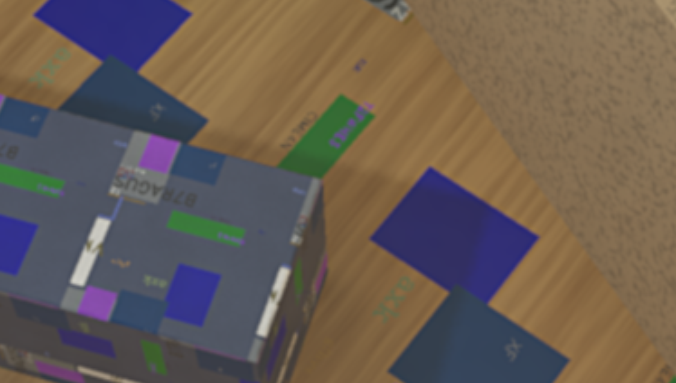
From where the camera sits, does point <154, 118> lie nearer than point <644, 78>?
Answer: no
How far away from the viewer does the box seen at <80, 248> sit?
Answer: 0.602 m
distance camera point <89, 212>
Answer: 0.608 m
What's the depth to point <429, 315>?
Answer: 0.667 m
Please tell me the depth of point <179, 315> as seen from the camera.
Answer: 0.591 m
